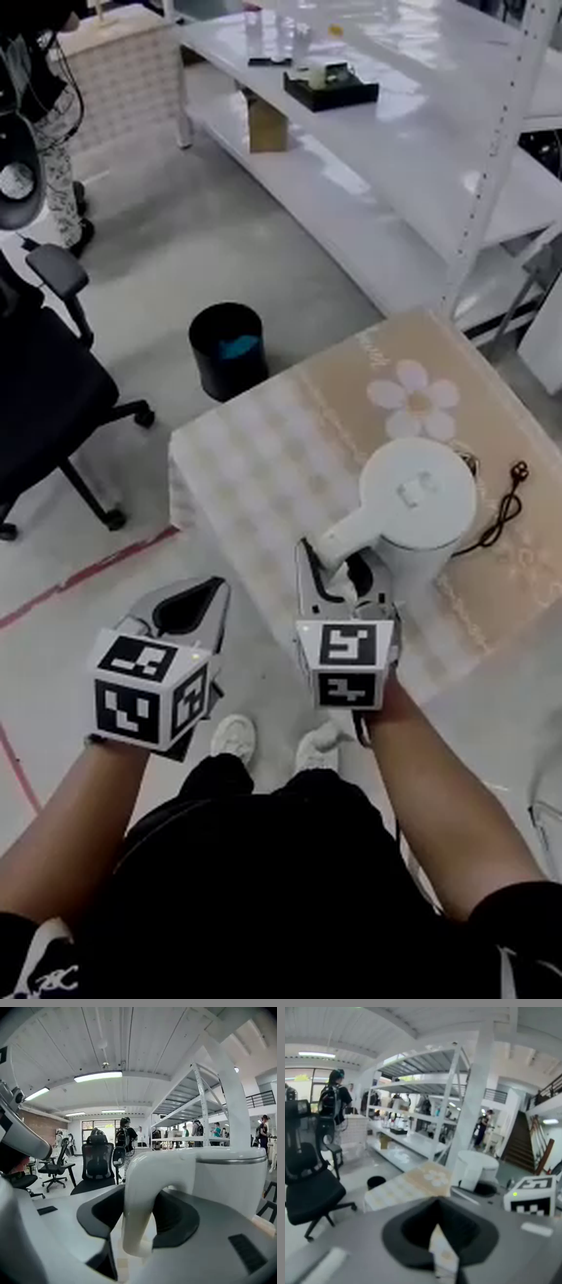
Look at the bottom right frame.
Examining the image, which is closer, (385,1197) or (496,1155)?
(385,1197)

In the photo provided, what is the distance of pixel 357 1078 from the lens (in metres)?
3.291

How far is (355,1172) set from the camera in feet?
4.510

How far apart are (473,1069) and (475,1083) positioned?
0.210 meters

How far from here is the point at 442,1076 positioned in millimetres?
4816

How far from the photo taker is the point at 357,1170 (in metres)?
1.430

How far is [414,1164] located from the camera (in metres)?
1.667

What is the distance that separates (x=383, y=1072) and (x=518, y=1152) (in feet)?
14.860

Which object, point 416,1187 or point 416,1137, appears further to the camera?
point 416,1137

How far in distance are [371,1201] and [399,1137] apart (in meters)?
1.129

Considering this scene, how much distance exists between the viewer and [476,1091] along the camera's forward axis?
1.058 m

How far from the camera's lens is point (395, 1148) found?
212.1 centimetres

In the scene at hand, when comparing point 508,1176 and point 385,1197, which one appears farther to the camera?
point 508,1176

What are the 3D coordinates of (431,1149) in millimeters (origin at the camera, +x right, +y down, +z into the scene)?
(90, 47, 1086)

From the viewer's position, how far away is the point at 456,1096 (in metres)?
1.340

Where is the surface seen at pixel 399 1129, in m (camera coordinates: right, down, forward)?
(-0.396, -0.269, 1.574)

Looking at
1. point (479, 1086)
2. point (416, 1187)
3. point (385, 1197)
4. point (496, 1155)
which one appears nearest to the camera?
point (385, 1197)

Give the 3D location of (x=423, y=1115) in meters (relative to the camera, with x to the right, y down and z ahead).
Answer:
(0.000, -0.337, 1.070)

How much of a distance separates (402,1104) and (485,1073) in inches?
59.62

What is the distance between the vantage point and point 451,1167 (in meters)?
1.413

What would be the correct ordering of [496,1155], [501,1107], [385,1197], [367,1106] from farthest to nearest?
[501,1107]
[496,1155]
[367,1106]
[385,1197]

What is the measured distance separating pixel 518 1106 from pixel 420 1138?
9.696 ft

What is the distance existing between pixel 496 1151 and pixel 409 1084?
10.162ft
